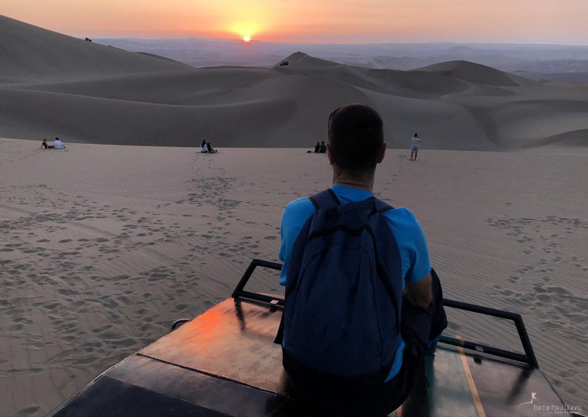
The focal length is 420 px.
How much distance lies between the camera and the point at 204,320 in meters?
3.18

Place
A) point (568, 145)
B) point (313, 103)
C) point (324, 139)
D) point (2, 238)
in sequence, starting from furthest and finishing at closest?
point (313, 103), point (324, 139), point (568, 145), point (2, 238)

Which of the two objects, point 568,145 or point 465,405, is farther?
point 568,145

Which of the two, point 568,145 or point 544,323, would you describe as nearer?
point 544,323

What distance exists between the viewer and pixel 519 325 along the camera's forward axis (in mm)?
2871

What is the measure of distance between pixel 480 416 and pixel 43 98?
33.1 meters

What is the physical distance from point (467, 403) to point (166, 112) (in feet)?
101

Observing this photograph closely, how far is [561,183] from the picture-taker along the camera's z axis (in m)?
12.4

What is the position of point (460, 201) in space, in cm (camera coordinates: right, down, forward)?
(408, -16, 1040)

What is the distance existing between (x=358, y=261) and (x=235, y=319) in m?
1.77

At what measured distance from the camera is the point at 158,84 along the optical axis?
141 feet

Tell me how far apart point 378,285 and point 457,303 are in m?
1.44

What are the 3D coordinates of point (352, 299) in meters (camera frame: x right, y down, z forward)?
(0.24, 0.38, 1.74)

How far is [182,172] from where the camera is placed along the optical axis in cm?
1395

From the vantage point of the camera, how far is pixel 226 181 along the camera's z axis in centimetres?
1258

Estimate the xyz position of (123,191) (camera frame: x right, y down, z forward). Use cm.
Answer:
(-443, -44, 1105)

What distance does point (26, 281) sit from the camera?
18.0 ft

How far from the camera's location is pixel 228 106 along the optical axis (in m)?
32.1

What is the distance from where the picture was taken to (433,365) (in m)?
2.68

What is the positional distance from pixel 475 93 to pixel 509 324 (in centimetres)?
4779

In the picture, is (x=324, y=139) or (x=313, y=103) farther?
(x=313, y=103)

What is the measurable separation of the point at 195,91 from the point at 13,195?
34701 mm

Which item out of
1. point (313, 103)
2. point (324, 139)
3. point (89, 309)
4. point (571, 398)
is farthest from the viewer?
point (313, 103)
